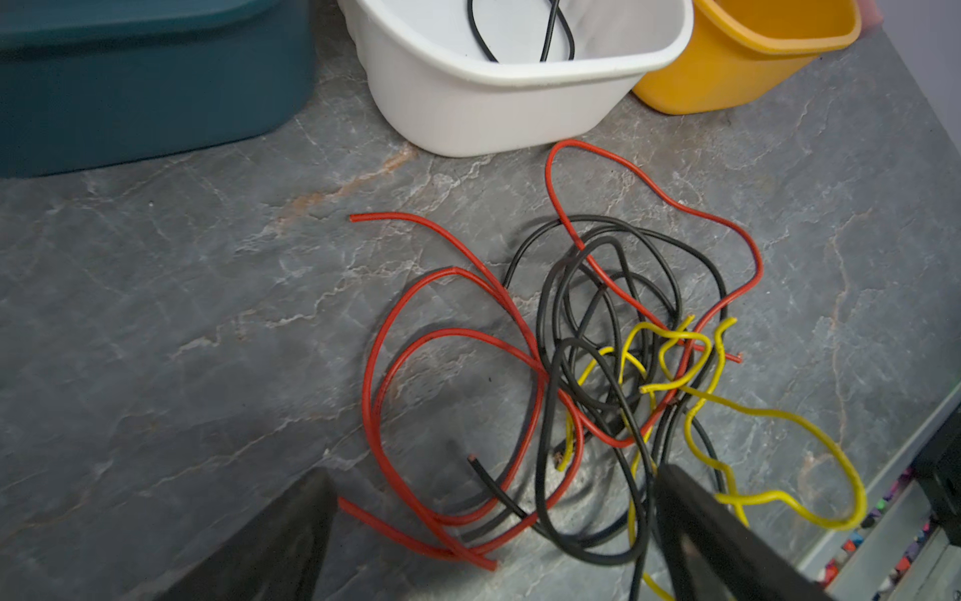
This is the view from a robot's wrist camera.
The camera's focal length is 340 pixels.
Prompt: Would turning the camera to the right make the teal bin at [128, 80] drift toward the edge of the frame?
Response: yes

Prompt: Which half of the photo would a careless crop have to discard to lose the part of the teal bin at [128, 80], left or right?
Response: left

